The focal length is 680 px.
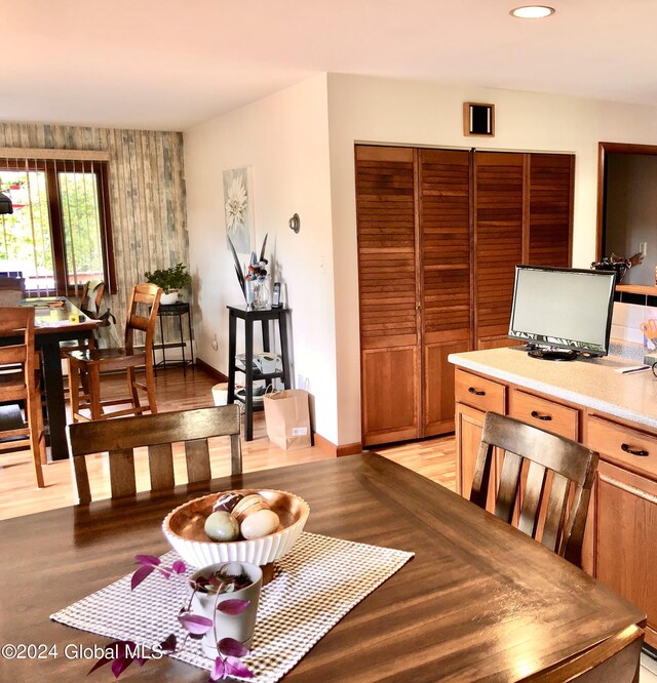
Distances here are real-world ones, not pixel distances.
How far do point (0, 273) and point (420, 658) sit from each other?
19.6ft

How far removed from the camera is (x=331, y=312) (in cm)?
416

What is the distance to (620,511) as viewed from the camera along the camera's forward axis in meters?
2.20

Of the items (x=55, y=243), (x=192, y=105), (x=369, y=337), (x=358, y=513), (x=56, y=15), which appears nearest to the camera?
(x=358, y=513)

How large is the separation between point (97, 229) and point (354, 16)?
4.39m

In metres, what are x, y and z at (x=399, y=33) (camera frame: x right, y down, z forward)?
(0.33, -1.42, 3.14)

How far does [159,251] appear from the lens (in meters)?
6.91

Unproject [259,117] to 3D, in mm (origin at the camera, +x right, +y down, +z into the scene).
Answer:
(-507, -1642, 4984)

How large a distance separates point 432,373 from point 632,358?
72.2 inches

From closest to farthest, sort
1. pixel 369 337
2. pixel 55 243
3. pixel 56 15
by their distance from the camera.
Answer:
pixel 56 15 < pixel 369 337 < pixel 55 243

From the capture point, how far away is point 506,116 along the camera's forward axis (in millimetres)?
4609

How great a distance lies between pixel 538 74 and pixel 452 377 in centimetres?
199

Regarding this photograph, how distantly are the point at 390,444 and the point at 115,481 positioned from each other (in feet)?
9.72

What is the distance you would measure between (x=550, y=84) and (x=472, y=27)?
1.60m

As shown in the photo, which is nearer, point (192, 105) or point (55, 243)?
point (192, 105)

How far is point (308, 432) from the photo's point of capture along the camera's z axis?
4.48 meters

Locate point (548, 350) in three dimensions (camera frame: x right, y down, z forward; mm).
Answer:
(973, 39, 3008)

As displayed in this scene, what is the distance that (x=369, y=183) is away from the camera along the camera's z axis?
419 cm

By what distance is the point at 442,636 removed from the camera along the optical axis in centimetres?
106

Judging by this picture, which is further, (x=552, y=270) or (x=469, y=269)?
(x=469, y=269)

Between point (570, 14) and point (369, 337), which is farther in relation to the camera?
point (369, 337)

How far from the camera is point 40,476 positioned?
380 centimetres

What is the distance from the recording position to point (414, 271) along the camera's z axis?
174 inches
